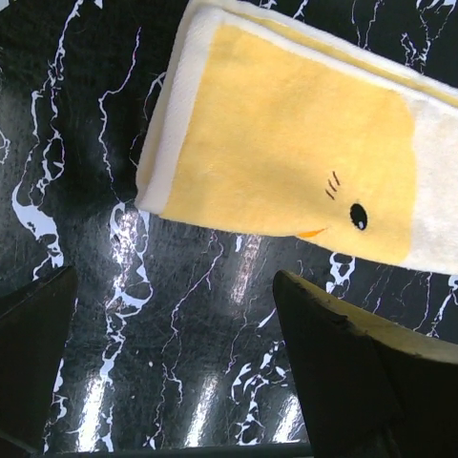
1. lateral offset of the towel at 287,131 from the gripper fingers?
About 64 millimetres to the right, I think.
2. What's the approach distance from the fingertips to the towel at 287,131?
About 102 millimetres, forward only.
